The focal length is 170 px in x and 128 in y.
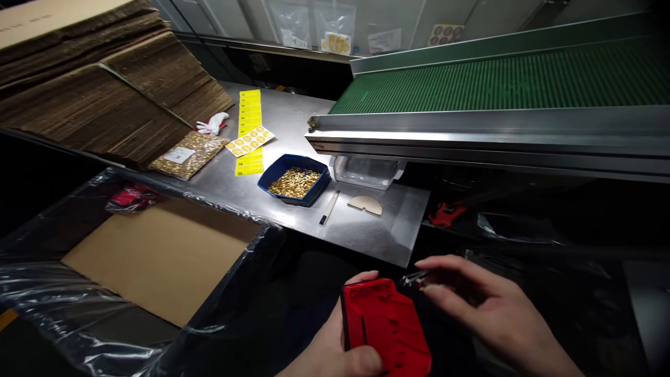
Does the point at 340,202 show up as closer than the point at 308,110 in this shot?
Yes

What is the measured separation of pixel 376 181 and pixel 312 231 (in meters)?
0.264

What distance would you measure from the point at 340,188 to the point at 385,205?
150 mm

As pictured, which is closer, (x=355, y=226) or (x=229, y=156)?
(x=355, y=226)

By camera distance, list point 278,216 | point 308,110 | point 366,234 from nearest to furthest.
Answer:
point 366,234 < point 278,216 < point 308,110

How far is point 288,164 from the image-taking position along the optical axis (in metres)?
0.526

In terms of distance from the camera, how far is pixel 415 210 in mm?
470

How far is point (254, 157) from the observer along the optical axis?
57.8cm

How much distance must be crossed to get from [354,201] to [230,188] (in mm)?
391

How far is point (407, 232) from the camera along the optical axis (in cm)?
44.2

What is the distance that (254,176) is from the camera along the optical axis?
0.536 metres

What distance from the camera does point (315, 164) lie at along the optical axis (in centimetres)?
48.4

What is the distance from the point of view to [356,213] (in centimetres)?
47.0

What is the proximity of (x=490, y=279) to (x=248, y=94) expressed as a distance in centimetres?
107.3

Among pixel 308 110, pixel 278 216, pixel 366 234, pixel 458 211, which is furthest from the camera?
pixel 308 110

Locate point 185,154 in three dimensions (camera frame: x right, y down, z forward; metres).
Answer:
(-0.515, -0.146, 0.547)

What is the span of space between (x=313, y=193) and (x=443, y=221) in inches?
16.57

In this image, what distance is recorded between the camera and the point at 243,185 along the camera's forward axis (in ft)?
1.724

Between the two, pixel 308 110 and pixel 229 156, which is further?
pixel 308 110

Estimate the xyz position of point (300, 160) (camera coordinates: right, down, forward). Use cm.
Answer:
(-12.6, -11.0, 50.1)

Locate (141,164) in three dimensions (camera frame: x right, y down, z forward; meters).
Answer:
(-0.660, -0.102, 0.547)

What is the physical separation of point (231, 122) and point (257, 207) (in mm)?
530

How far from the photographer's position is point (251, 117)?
0.681 metres
